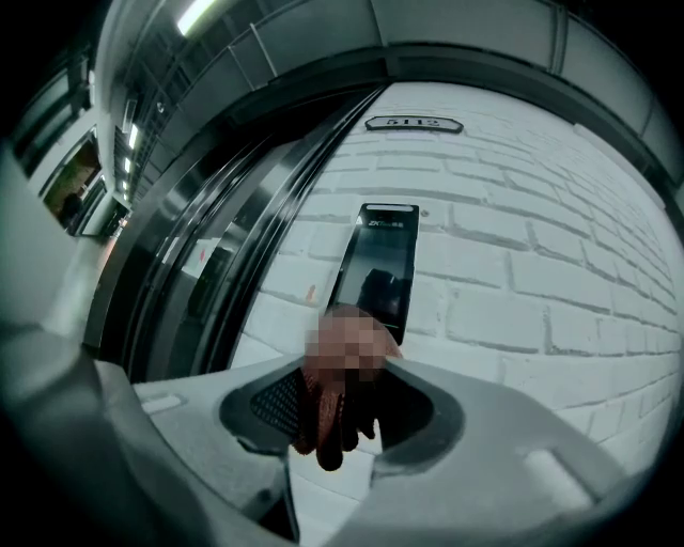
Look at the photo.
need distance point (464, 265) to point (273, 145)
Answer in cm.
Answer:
154.6
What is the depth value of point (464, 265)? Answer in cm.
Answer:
15.6
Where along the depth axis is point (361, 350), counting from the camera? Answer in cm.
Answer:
7.5
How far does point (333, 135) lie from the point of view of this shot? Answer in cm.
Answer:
32.9
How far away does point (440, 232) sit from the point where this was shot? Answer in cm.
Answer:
18.0
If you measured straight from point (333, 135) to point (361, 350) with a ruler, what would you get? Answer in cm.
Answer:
45.8
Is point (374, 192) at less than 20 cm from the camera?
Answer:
no
